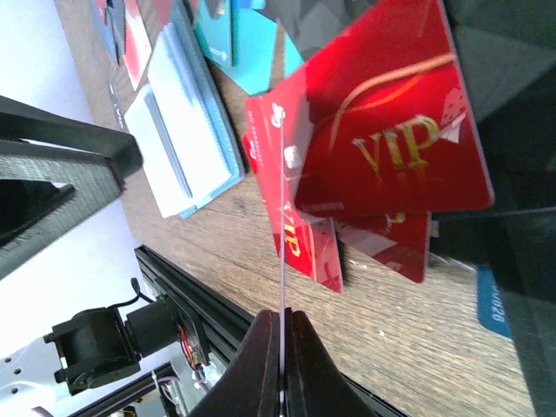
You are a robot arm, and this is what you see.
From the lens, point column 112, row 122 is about 47.2 cm away.
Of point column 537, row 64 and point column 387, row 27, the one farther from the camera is point column 387, row 27.
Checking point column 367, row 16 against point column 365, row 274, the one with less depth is point column 367, row 16.
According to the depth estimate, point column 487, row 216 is 8.2 cm from the camera.
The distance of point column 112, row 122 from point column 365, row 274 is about 45.5 cm.
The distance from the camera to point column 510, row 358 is 9.3 cm.
